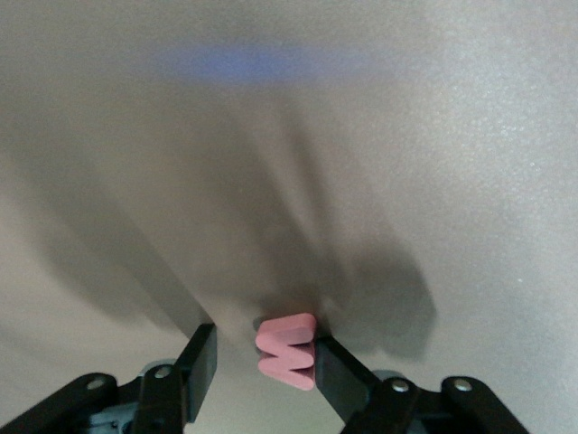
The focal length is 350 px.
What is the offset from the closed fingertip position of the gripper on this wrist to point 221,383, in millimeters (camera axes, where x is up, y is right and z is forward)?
(-15, -23, 2)

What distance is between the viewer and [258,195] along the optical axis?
0.121 m

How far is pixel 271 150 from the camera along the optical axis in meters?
0.113

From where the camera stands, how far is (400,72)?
9.7 centimetres

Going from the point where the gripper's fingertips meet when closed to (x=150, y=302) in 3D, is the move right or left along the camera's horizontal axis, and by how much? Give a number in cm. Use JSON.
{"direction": "left", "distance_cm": 5.1}

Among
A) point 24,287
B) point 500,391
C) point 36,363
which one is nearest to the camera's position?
point 500,391

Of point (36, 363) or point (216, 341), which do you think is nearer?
point (216, 341)

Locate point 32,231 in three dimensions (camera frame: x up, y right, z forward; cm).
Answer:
(-0.5, -10.9, 14.5)

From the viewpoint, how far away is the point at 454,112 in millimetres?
99

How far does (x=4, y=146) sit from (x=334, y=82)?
12.4cm

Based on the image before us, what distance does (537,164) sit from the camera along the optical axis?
0.331ft

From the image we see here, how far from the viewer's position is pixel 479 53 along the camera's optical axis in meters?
0.092

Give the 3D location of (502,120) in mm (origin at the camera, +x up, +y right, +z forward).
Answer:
(28, 59, 98)

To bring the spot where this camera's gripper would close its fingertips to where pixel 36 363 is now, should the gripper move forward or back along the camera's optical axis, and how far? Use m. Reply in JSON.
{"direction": "forward", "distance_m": 0.021}

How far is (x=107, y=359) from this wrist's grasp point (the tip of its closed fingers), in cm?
8.2

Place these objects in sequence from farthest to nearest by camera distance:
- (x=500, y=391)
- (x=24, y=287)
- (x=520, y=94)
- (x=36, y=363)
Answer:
1. (x=36, y=363)
2. (x=24, y=287)
3. (x=500, y=391)
4. (x=520, y=94)

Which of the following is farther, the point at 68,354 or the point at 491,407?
the point at 68,354

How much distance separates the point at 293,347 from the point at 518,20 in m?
0.127

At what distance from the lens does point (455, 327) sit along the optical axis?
12.9 centimetres

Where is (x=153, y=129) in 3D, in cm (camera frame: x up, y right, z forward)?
(3.0, -4.6, 11.6)

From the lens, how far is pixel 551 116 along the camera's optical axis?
0.095 metres

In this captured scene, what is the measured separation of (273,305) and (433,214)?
0.070 m

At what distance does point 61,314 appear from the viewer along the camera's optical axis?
0.165 meters

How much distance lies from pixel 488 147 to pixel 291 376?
4.47 inches

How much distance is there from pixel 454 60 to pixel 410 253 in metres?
0.061

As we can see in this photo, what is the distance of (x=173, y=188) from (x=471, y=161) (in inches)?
3.88

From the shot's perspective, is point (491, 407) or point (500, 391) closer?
point (491, 407)
